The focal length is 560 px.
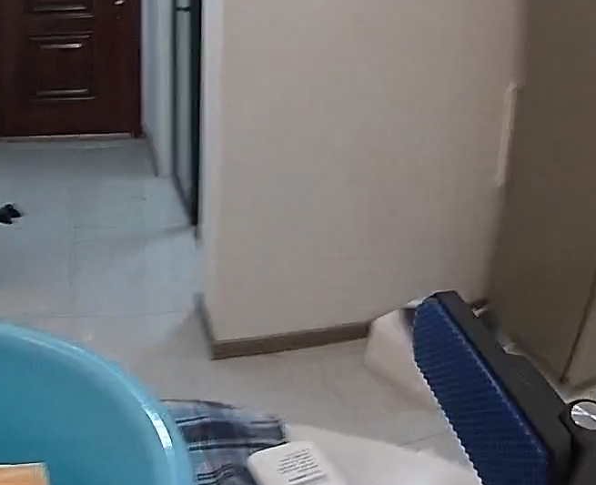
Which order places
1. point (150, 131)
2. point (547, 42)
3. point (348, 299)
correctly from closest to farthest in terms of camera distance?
point (547, 42) → point (348, 299) → point (150, 131)

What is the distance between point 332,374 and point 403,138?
71.7 cm

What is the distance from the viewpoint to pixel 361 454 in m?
0.423

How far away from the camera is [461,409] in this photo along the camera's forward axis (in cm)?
10.2

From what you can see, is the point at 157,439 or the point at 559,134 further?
the point at 559,134

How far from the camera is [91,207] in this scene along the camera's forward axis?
2684 mm

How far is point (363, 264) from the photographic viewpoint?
5.603ft

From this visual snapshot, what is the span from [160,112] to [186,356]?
200.4cm

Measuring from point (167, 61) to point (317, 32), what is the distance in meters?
1.868

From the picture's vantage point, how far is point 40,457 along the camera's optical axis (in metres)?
0.328

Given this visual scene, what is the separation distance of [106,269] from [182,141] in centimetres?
88.6

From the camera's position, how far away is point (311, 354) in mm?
1758

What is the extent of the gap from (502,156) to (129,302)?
1365 mm

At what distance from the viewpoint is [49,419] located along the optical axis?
1.062ft

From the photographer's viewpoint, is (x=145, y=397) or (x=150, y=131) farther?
(x=150, y=131)

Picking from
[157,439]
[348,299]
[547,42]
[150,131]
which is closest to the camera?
[157,439]

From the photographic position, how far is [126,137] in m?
3.845

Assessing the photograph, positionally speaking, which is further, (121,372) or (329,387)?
(329,387)

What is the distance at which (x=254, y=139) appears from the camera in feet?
4.720

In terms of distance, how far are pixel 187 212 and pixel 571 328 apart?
72.66 inches

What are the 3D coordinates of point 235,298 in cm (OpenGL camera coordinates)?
(-17.9, -16.3, -162.6)

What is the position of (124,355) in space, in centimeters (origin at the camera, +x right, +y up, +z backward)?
(-51.9, -36.2, -165.4)

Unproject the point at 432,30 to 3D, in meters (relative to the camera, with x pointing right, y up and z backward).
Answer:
(0.399, 0.573, -1.469)
